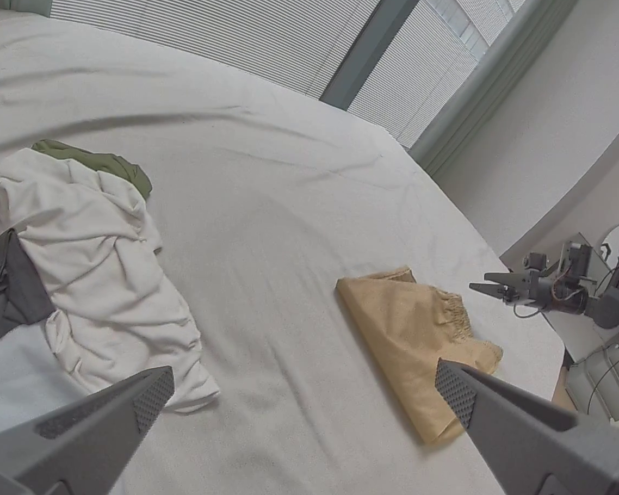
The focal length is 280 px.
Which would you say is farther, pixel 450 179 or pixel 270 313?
pixel 450 179

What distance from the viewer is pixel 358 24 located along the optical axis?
113.3 centimetres

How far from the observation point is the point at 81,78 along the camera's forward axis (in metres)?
0.411

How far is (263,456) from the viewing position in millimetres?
228

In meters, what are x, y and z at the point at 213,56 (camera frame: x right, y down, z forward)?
(-0.402, -0.799, 0.986)

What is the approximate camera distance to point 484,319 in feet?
1.996

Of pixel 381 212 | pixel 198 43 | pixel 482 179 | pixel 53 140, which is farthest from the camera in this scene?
pixel 482 179

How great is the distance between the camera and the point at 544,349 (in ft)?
2.342

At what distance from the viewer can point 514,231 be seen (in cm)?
170.3

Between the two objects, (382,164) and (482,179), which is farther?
(482,179)

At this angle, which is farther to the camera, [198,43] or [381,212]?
[198,43]

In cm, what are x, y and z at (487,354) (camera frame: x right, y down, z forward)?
(28.8, 17.6, 39.8)

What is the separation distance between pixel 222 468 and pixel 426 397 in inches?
10.03

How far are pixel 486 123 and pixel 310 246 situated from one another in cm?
199.4

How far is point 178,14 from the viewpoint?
0.793 m

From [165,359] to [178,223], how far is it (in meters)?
0.184

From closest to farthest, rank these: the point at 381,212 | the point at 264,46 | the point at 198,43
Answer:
the point at 381,212, the point at 198,43, the point at 264,46

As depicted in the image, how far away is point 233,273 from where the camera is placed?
0.348m

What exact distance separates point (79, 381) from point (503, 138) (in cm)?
231.2

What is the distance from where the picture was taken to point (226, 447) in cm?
21.8

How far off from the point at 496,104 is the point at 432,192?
3.864 feet

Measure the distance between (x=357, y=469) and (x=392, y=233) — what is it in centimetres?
50.2

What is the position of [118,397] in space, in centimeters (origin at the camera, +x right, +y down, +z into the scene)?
(-5.2, 4.3, 6.3)
